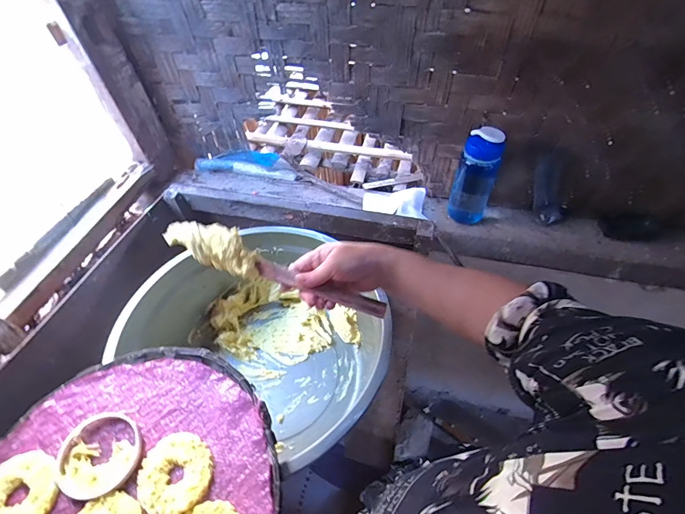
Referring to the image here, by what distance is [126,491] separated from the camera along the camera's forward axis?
0.394 m

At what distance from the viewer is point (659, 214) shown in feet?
2.266

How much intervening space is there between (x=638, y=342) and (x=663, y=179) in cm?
59.8

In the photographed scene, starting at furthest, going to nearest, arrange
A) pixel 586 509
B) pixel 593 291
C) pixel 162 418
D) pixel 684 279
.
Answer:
pixel 593 291 → pixel 684 279 → pixel 162 418 → pixel 586 509

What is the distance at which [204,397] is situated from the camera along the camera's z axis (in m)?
0.450

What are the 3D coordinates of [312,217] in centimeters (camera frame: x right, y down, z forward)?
(-5.9, -7.7, 69.1)

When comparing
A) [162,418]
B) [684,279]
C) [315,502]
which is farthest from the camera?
[684,279]

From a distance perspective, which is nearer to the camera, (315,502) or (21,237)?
(315,502)

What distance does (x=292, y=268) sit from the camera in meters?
0.449

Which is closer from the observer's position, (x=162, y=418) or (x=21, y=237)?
(x=162, y=418)

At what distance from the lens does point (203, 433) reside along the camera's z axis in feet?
1.401

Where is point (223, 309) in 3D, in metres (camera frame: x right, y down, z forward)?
(-0.238, 0.106, 0.711)

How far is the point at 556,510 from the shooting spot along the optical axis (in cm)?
19.8

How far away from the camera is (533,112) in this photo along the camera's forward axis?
2.007 feet

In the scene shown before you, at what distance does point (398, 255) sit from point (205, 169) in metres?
0.692

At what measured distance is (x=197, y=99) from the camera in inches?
31.04

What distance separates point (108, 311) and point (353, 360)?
1.495 ft

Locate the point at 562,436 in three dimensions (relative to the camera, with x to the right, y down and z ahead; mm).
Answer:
(140, 115, 227)

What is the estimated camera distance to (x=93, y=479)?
1.319 ft

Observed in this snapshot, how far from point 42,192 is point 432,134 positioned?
787mm

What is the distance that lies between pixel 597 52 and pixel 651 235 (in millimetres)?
405

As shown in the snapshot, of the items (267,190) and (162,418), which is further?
(267,190)

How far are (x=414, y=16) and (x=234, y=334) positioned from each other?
0.636 m
